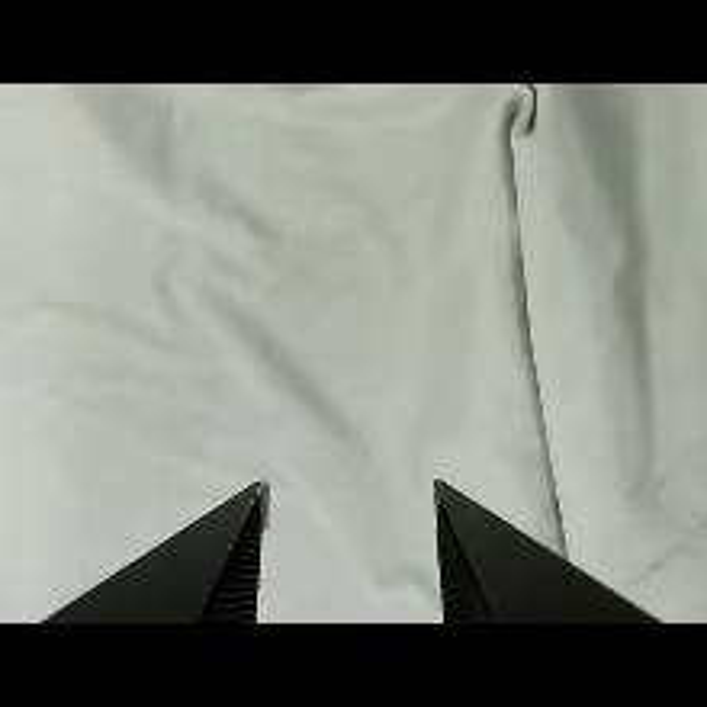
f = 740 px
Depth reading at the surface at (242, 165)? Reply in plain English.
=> The depth is 349 mm.
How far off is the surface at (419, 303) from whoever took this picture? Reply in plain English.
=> About 320 mm.
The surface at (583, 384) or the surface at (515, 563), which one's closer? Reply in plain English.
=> The surface at (515, 563) is nearer the lens.
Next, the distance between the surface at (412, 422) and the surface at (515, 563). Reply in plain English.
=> Around 207 mm, point to point.
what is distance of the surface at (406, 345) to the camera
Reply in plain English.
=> It's about 324 mm away.
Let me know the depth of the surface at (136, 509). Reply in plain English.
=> It's roughly 395 mm from the lens.
